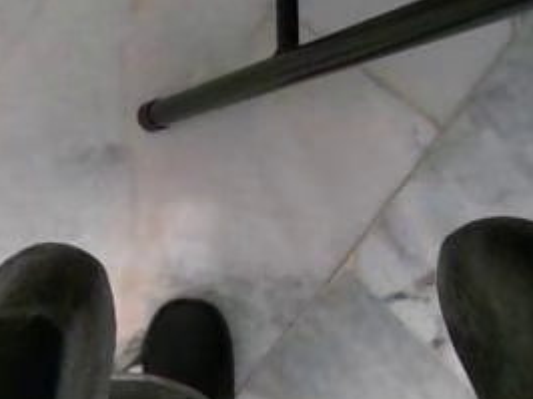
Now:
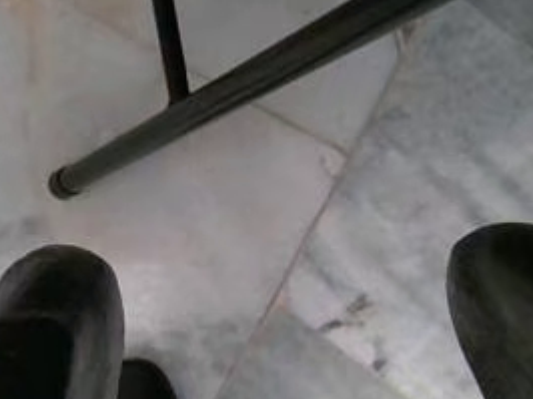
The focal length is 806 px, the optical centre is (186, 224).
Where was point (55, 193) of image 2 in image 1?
[142, 125]
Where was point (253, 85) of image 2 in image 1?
[368, 46]
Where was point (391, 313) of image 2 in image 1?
hidden
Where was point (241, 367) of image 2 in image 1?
[300, 324]
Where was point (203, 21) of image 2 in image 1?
out of view
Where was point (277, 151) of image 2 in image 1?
[370, 114]
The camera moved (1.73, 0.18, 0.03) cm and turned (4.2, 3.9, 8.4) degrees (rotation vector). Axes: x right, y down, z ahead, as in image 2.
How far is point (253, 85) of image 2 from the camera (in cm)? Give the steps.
Same point in image 1: (368, 46)
Lens distortion: small
Corrected for the turn = (368, 46) rotated by (-4.2, -3.9, -8.4) degrees = (286, 89)
Shift in x = 286 − 253 = 33 px
Pixels from centre = 286 − 186 = 100 px
Depth = (focal length × move right − pixels from centre × move ahead) ÷ shift = (806 × 1.73 − 100 × 0.03) ÷ 33 = (1394.38 − 3) ÷ 33 = 1391.38 ÷ 33 = 42.2 cm
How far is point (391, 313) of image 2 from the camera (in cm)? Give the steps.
Same point in image 1: hidden, so can't triangulate
Estimated depth ≈ 64.1 cm
